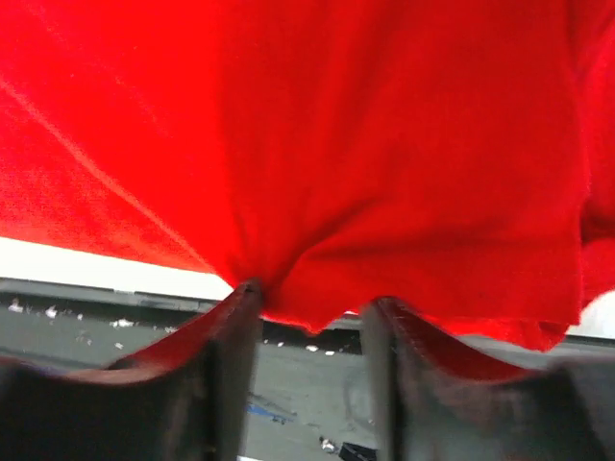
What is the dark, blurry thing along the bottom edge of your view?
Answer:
It looks like the two fingers of my gripper.
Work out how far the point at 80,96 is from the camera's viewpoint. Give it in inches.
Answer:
5.9
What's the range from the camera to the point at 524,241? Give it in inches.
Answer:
5.2
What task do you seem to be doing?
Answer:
Folding or moving fabric
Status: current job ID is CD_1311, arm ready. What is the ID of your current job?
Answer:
CD_1311
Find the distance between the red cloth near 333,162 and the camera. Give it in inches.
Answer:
5.4
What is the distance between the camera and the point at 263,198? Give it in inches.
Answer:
5.8
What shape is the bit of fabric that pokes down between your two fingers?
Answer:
It is roughly a triangle, coming to a point at the bottom.
